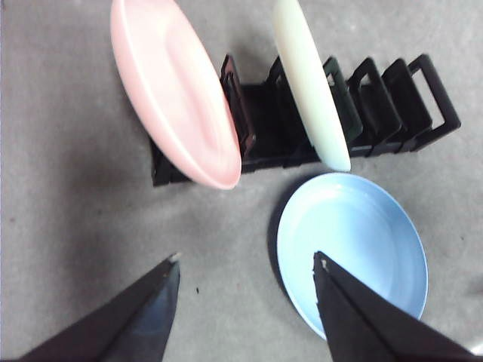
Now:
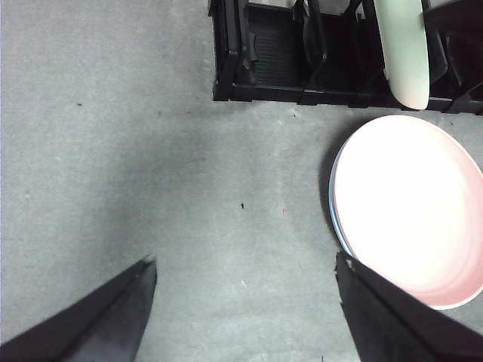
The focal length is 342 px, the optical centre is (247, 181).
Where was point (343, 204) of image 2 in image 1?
[292, 266]
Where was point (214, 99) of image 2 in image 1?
[154, 185]
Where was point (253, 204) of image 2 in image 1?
[207, 286]
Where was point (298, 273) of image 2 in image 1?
[261, 346]
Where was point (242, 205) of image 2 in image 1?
[197, 290]
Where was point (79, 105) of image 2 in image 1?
[12, 220]
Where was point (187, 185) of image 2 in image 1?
hidden
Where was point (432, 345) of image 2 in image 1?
on the gripper
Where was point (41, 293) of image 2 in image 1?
out of view
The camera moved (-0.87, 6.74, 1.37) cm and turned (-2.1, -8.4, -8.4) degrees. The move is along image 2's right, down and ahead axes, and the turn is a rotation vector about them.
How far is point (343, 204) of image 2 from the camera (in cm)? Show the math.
In image 1: (292, 266)
Lens distortion: small
Corrected for the turn = (292, 266) rotated by (2.1, 8.4, 8.4) degrees = (331, 264)
Shift in y = 264 - 204 = 60 px
Pixels from centre = 264 - 181 = 83 px
Depth = (focal length · move down - pixels from centre · move ahead) / shift = (342 · 6.74 - 83 · 1.37) / 60 = (2305.08 - 113.71) / 60 = 2191.37 / 60 = 36.5 cm
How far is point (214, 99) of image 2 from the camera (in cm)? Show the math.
In image 1: (154, 185)
Lens distortion: small
Corrected for the turn = (154, 185) rotated by (2.1, 8.4, 8.4) degrees = (207, 163)
Shift in y = 163 - 99 = 64 px
Pixels from centre = 163 - 181 = -18 px
Depth = (focal length · move down - pixels from centre · move ahead) / shift = (342 · 6.74 - (-18) · 1.37) / 64 = (2305.08 - (-24.66)) / 64 = 2329.74 / 64 = 36.4 cm
